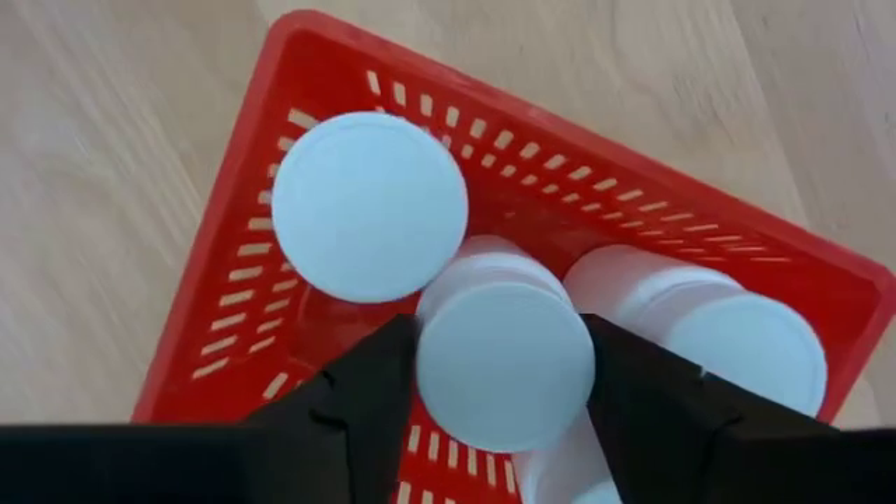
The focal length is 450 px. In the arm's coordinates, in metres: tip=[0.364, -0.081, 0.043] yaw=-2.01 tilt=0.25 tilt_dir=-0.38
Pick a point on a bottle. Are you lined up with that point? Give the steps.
Bottle: pixel (504, 367)
Spot straight below the gripper: (493, 330)
Offset right in the picture ≈ 0.000 m
Offset up in the picture ≈ 0.000 m
Picture right, in the arm's axes = (cos(yaw), sin(yaw)) = (cos(-2.01), sin(-2.01)) = (-0.425, -0.905)
Picture up, in the arm's axes = (-sin(yaw), cos(yaw)) = (0.905, -0.425)
Move = offset right * picture right + offset up * picture up = 0.000 * (-0.425, -0.905) + 0.000 * (0.905, -0.425) = (0.000, 0.000) m
Goal = tip + move = (0.364, -0.081) + (0.000, 0.000) = (0.364, -0.081) m
Length of the move = sqrt(0.000^2 + 0.000^2) = 0.000 m
Lined up (within 0.02 m)? 0.000 < 0.02, so yes
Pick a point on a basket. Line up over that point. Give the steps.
Basket: pixel (268, 282)
Spot straight below the gripper: (493, 330)
Offset right in the picture ≈ -0.062 m
Offset up in the picture ≈ 0.009 m
Picture right, in the arm's axes = (cos(yaw), sin(yaw)) = (cos(-2.01), sin(-2.01)) = (-0.425, -0.905)
Picture up, in the arm's axes = (-sin(yaw), cos(yaw)) = (0.905, -0.425)
Move = offset right * picture right + offset up * picture up = -0.062 * (-0.425, -0.905) + 0.009 * (0.905, -0.425) = (0.034, 0.052) m
Goal = tip + move = (0.364, -0.081) + (0.034, 0.052) = (0.398, -0.029) m
Length of the move = sqrt(0.034^2 + 0.052^2) = 0.062 m
Lined up before moving (within 0.02 m)? 0.062 >= 0.02, so no
